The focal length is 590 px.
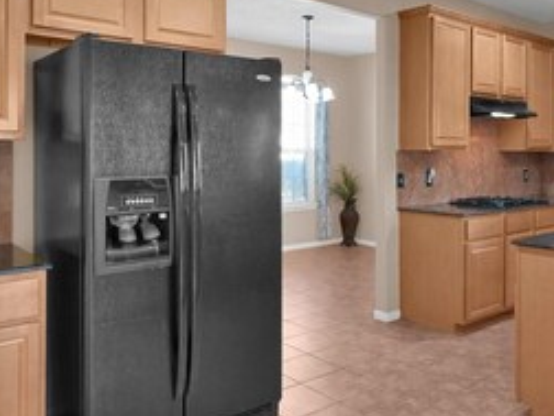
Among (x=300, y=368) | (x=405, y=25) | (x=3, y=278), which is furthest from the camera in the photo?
(x=405, y=25)

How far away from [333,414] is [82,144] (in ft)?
6.10

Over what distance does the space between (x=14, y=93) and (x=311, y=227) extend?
242 inches

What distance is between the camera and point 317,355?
4.06 m

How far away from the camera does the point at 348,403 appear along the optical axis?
3293 millimetres

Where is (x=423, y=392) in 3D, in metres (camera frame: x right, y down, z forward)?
(0.85, 1.03, 3.38)

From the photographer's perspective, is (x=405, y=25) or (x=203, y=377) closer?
(x=203, y=377)

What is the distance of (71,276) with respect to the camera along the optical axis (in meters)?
2.58

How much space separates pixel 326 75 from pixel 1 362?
6.57 meters

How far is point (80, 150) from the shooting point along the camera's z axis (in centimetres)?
246

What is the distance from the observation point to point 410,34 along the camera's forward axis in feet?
14.8

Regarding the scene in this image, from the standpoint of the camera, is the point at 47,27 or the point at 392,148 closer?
the point at 47,27

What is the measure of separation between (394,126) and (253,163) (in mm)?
2128

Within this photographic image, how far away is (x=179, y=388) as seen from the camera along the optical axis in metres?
2.72

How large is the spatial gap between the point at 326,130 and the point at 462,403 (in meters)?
5.55

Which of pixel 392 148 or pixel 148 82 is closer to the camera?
pixel 148 82

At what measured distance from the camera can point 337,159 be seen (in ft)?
28.2

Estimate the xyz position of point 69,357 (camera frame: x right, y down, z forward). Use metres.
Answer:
(-0.83, 0.60, 2.63)

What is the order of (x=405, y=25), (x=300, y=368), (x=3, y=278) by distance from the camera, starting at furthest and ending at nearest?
(x=405, y=25), (x=300, y=368), (x=3, y=278)

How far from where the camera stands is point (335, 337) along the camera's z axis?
442 cm

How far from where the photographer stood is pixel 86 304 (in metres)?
2.49

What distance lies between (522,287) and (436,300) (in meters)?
1.60

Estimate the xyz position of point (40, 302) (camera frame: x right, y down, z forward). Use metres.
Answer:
(-0.91, 0.36, 2.51)
